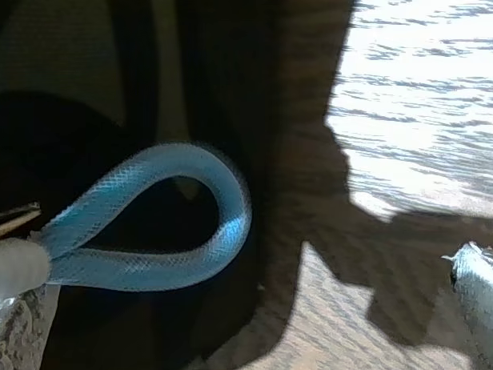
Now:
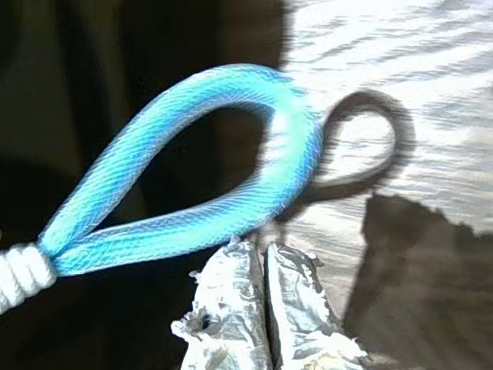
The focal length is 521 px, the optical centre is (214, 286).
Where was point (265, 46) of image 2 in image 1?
out of view
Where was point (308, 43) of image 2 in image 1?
out of view
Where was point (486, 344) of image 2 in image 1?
out of view
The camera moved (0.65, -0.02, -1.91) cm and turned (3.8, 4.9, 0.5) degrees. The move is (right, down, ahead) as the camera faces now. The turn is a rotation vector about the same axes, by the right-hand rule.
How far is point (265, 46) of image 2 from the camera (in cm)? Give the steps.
Same point in image 1: out of view, so can't triangulate
Depth ~ 21.6 cm
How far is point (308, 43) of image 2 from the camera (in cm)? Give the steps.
Same point in image 1: out of view, so can't triangulate
Depth ~ 21.0 cm
